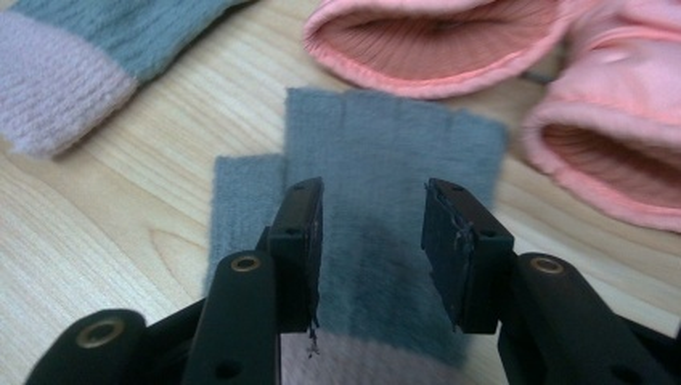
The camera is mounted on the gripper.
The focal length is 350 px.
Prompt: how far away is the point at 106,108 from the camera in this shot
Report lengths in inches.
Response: The camera is 5.9 in from the point at 106,108.

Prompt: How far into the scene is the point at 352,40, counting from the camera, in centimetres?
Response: Close to 14.5 cm.

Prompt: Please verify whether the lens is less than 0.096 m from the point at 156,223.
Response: no

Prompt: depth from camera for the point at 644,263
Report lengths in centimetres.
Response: Depth: 13.1 cm.

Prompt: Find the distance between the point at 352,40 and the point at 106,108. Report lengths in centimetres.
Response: The distance is about 10.9 cm.

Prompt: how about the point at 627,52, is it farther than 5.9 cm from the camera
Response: yes

